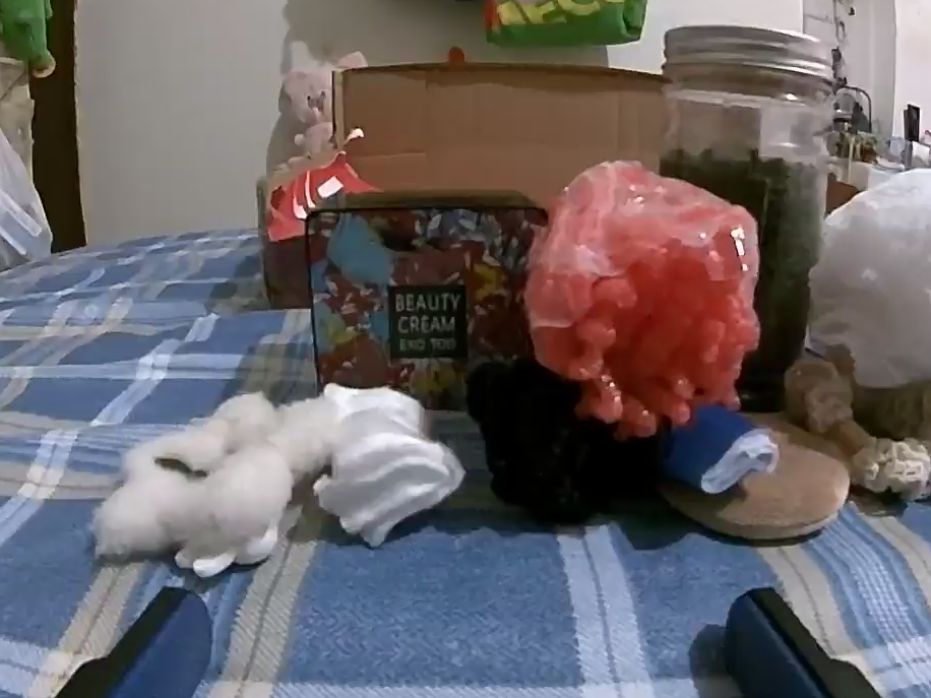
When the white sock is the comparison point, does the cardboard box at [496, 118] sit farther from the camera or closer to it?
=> farther
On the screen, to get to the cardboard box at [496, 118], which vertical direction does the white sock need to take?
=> up
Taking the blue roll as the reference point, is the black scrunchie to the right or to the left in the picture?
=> left
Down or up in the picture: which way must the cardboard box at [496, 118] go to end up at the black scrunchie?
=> down
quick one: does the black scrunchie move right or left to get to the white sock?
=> left
